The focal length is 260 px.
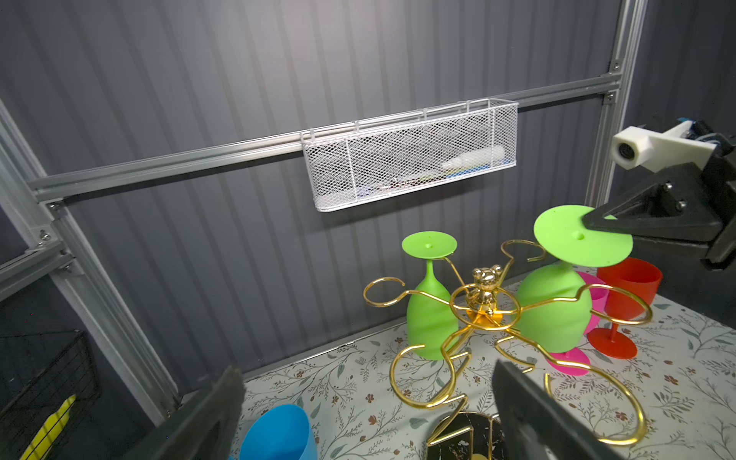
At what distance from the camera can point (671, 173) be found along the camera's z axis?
0.761 feet

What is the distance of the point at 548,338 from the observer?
299 millimetres

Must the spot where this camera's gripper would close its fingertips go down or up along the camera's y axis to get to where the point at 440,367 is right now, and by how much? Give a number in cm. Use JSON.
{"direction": "down", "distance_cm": 21.9}

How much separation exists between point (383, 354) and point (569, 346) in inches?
15.04

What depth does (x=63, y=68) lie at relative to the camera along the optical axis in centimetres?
38.1

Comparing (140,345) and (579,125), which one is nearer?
(140,345)

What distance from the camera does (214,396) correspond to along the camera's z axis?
0.253 feet

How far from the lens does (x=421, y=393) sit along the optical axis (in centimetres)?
50.1

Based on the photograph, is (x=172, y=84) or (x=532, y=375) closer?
(x=172, y=84)

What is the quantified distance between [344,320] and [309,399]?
185 mm

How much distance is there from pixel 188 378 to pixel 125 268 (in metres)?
0.283

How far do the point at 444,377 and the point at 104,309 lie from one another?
0.663 m

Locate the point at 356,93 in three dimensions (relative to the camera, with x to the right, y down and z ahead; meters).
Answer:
(-0.022, -0.246, 0.497)

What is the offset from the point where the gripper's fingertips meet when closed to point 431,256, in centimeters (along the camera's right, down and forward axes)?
(8.2, -1.9, 24.0)

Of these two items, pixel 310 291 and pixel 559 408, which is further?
pixel 310 291

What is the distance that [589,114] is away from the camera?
663 mm

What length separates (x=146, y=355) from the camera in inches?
21.44

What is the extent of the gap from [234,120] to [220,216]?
0.172 m

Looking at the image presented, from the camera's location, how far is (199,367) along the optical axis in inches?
23.69

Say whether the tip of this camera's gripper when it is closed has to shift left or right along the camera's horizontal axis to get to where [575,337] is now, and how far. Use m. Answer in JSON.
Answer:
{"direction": "right", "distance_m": 0.238}

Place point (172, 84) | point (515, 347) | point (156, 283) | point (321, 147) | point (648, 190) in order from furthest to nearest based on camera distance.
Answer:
point (515, 347) → point (156, 283) → point (172, 84) → point (321, 147) → point (648, 190)

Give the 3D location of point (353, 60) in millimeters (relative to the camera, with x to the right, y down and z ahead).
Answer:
(-27, -294, 476)

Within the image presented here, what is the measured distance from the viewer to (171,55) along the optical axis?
0.409 m

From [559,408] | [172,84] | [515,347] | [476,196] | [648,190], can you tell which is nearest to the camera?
[559,408]

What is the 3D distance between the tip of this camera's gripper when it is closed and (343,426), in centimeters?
47.5

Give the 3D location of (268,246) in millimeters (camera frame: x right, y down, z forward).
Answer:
(-212, 32, 551)

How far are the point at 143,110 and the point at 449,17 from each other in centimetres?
56.6
